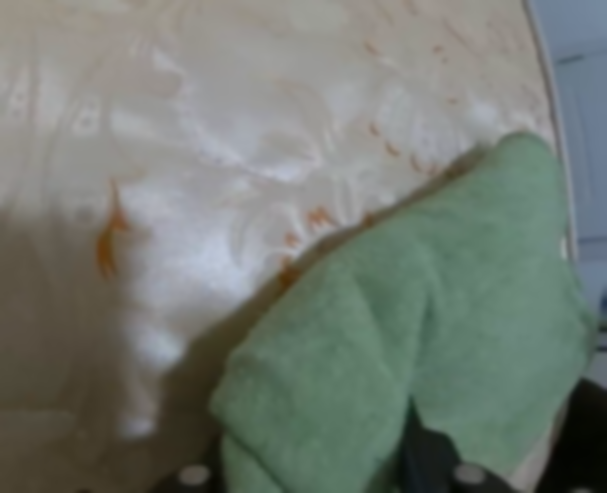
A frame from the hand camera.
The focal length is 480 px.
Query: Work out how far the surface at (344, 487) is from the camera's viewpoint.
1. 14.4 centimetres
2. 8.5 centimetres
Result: 2
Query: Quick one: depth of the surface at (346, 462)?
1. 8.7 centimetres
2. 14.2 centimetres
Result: 1
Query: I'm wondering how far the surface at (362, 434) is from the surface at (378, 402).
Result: 0.8 centimetres
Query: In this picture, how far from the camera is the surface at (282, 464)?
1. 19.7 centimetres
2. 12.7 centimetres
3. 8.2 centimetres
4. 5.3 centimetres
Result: 3
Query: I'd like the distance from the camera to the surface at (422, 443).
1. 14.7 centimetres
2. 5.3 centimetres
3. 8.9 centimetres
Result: 3
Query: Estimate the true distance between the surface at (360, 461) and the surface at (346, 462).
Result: 0.3 centimetres
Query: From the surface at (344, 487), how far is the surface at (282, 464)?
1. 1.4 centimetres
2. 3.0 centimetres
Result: 1
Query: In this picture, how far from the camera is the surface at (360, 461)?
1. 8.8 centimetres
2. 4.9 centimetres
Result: 1
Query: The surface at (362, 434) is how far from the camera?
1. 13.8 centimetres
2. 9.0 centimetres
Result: 2
